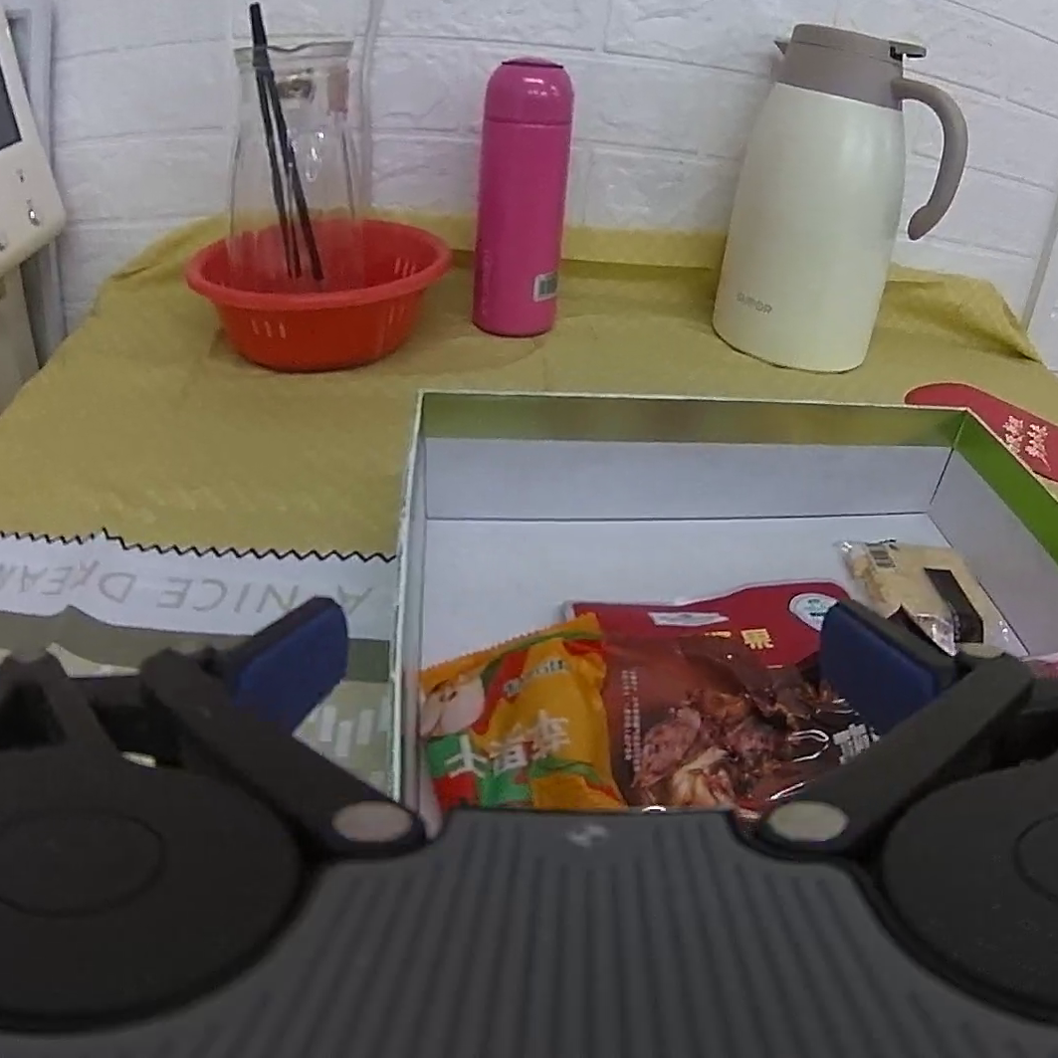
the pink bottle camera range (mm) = 462
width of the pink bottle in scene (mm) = 61
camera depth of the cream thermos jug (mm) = 503
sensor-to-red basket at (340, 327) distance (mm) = 433
